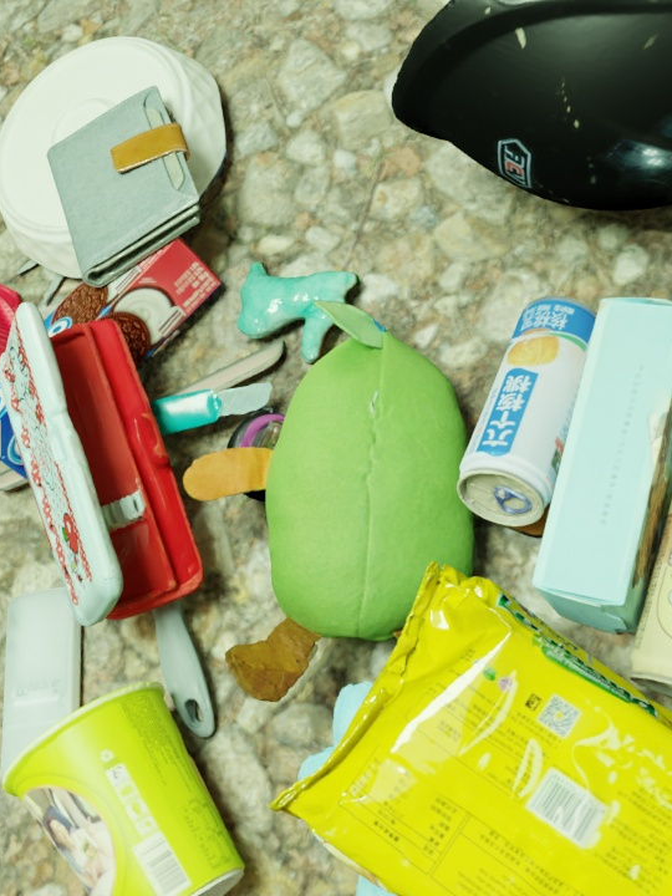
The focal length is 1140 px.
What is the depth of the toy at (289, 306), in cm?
78.6
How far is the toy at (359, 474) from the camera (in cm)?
67.9
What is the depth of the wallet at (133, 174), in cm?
81.0
